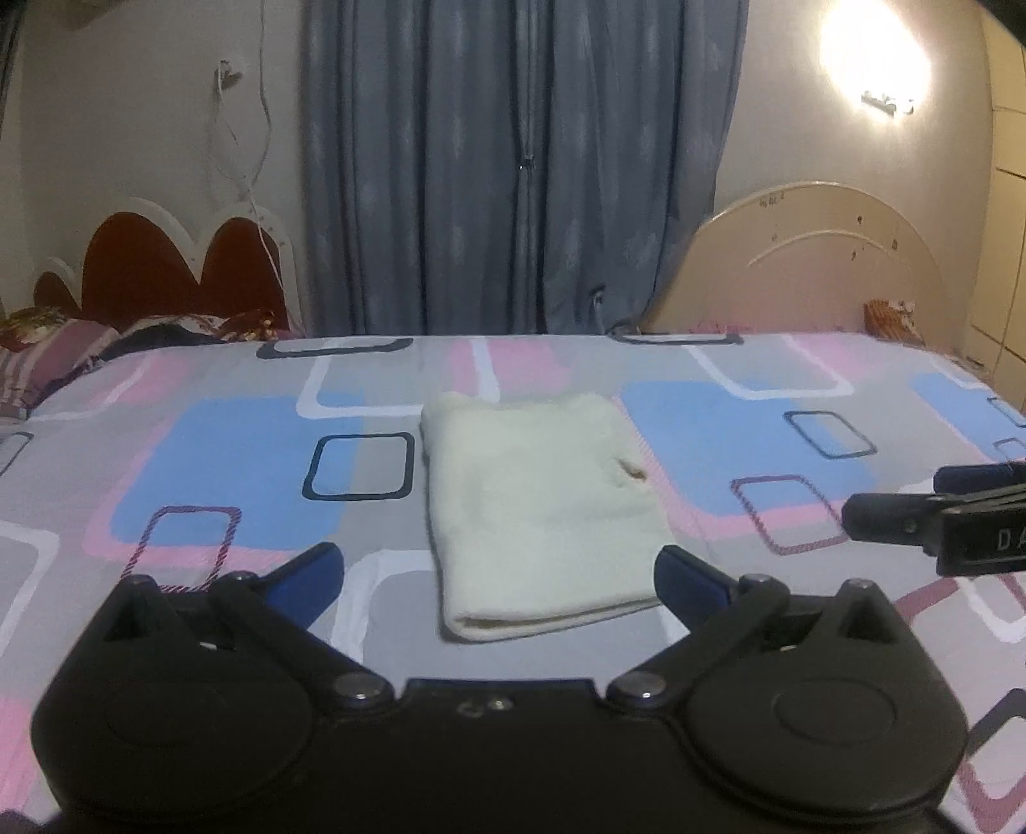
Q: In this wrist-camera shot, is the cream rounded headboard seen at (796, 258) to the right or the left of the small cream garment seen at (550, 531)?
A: Right
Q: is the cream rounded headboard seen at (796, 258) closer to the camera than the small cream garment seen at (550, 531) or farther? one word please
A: Farther
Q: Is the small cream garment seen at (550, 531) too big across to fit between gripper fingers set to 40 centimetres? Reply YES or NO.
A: NO
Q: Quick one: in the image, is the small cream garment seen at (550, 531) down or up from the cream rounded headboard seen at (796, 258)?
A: Down
